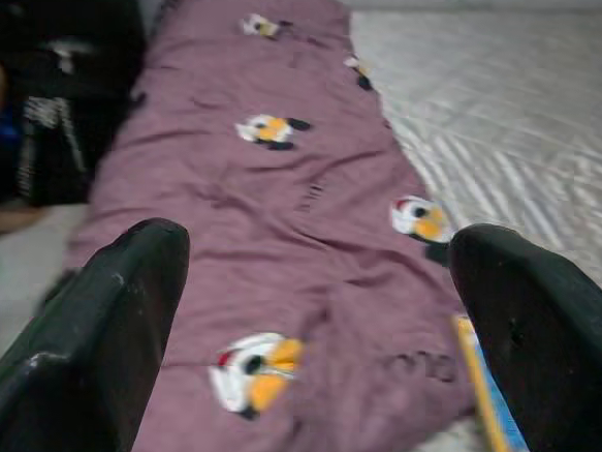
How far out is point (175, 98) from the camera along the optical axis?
782 millimetres

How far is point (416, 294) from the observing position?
1.498 feet

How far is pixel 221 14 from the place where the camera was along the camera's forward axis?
3.349 feet

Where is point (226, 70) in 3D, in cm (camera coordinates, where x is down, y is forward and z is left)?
(-32.3, 86.7, 15.5)

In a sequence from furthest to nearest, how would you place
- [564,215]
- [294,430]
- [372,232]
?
1. [564,215]
2. [372,232]
3. [294,430]

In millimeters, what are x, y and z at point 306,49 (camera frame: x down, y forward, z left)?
(-405, 955, -11)

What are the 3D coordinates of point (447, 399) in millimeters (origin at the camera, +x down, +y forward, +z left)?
(148, 363, -125)

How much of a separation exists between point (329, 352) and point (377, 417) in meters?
0.06

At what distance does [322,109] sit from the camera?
77.2cm

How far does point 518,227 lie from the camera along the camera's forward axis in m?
0.58

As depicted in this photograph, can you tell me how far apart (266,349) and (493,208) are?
0.40 meters

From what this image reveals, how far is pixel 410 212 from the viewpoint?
0.57m

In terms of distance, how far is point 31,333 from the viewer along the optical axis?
0.193 ft

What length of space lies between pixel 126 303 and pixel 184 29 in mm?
1053

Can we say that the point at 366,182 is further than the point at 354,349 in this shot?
Yes

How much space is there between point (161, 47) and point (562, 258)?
40.64 inches

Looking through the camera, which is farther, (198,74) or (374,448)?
(198,74)

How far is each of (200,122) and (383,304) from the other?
1.536 ft

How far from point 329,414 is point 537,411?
10.93 inches

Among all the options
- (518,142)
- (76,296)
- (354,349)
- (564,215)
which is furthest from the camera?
(518,142)

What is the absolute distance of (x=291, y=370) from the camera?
0.37 metres

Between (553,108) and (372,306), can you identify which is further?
(553,108)

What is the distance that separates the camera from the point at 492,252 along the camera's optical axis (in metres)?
0.08
